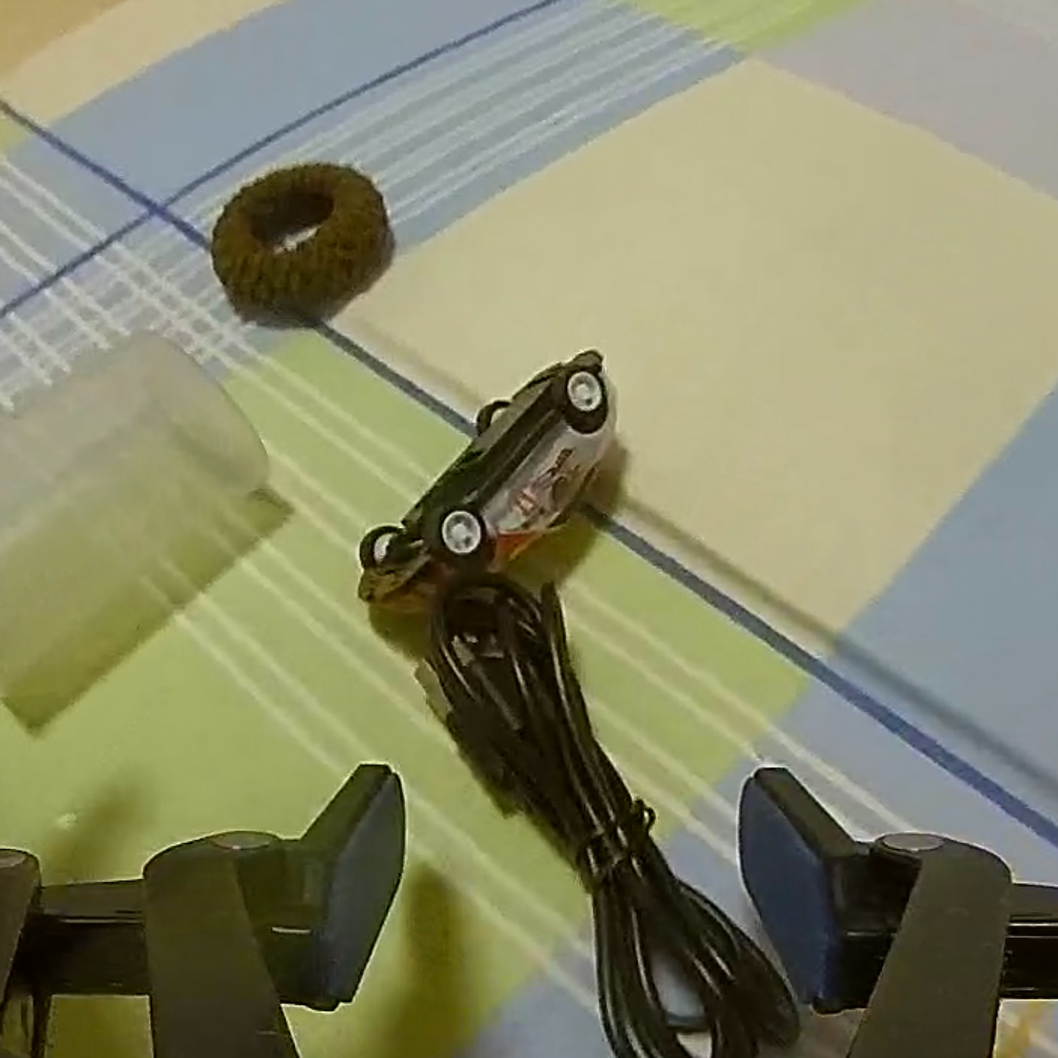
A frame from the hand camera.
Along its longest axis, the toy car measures 6 centimeters.
